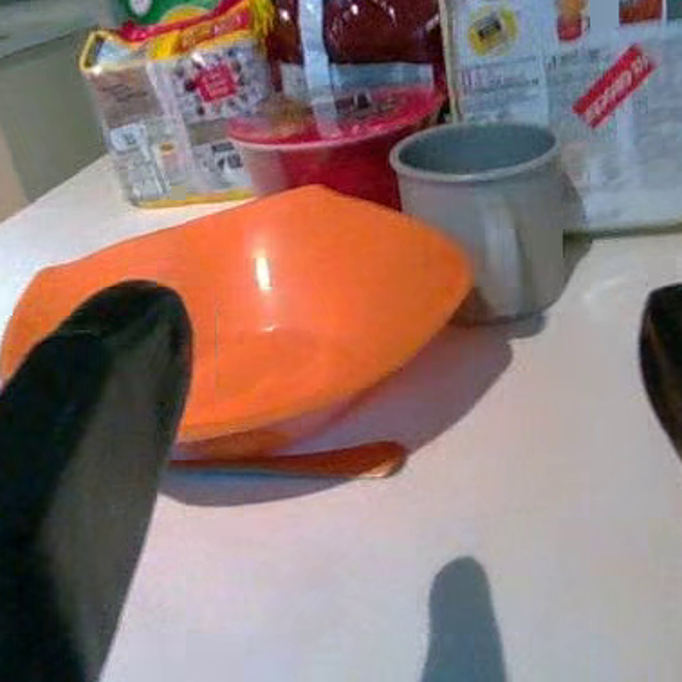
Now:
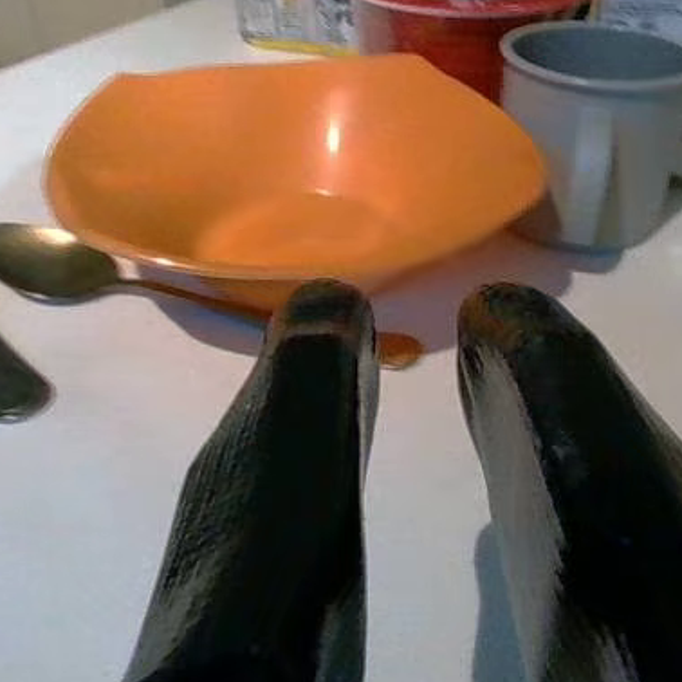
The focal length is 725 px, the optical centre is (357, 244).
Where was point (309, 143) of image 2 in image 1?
[241, 288]
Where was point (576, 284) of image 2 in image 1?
[516, 351]
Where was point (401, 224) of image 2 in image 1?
[346, 340]
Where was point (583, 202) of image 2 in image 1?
[500, 277]
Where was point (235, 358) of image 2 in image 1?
[236, 510]
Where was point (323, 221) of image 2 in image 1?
[273, 356]
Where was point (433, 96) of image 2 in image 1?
[342, 218]
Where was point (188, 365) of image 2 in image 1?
[193, 530]
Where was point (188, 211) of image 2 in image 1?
hidden
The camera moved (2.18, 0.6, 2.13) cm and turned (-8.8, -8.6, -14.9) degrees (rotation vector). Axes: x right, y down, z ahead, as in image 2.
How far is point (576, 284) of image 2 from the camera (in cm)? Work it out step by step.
In image 1: (516, 351)
Lens distortion: small
Corrected for the turn = (516, 351) rotated by (8.8, 8.6, 14.9) degrees = (610, 295)
Disparity in x = 610 - 576 = 34 px
Pixels from centre = 610 - 357 = 253 px
Depth = (focal length × move right - pixels from centre × move ahead) / disparity = (725 × 2.18 - 253 × 2.13) / 34 = (1580.5 - 538.89) / 34 = 1041.61 / 34 = 30.6 cm
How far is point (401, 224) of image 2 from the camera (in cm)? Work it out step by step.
In image 1: (346, 340)
Lens distortion: small
Corrected for the turn = (346, 340) rotated by (8.8, 8.6, 14.9) degrees = (444, 238)
Disparity in x = 444 - 401 = 43 px
Pixels from centre = 444 - 357 = 87 px
Depth = (focal length × move right - pixels from centre × move ahead) / disparity = (725 × 2.18 - 87 × 2.13) / 43 = (1580.5 - 185.31) / 43 = 1395.19 / 43 = 32.4 cm
